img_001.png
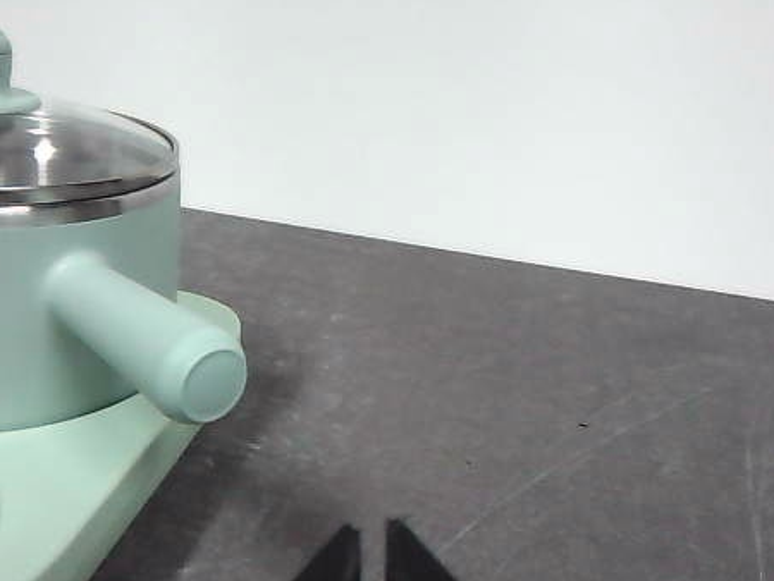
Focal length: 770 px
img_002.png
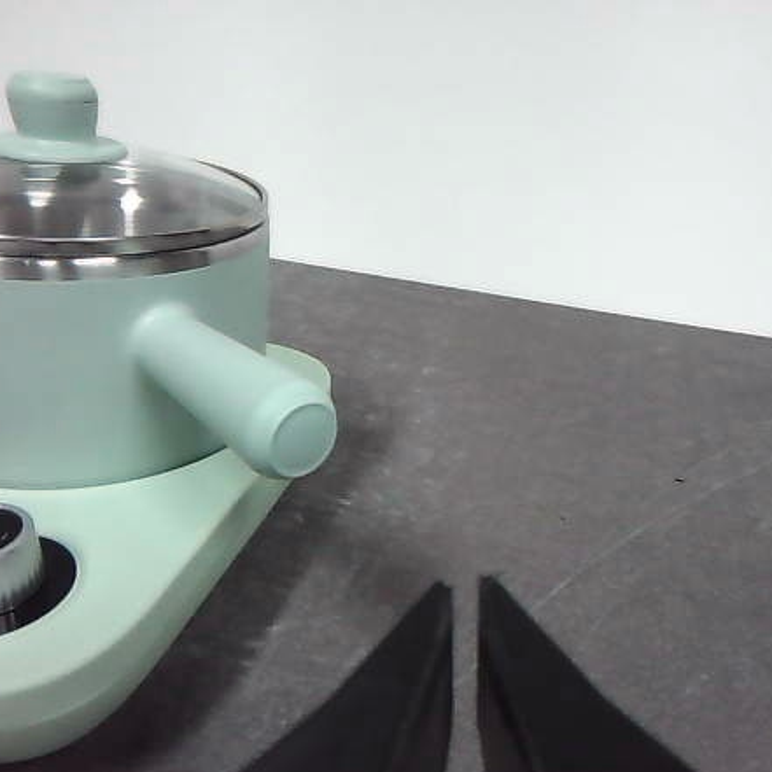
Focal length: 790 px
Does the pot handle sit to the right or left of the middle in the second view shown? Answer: Left
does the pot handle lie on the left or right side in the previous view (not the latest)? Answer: Left
